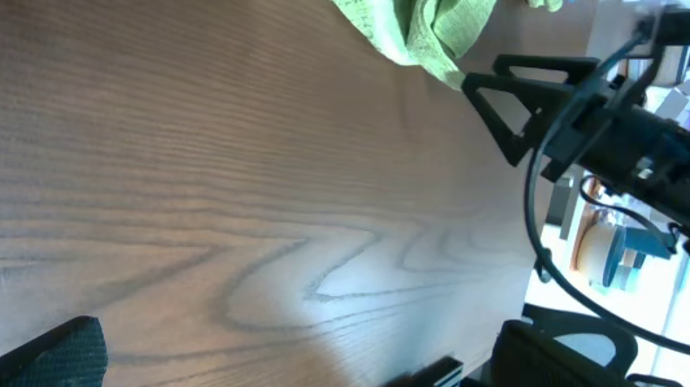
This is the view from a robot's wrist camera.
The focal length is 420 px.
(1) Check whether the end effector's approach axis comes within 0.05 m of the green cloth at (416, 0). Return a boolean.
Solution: False
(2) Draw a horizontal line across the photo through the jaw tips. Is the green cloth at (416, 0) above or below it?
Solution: In the photo, the green cloth at (416, 0) is above the jaw tips.
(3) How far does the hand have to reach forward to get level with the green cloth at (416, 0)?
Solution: The green cloth at (416, 0): 29.4 cm.
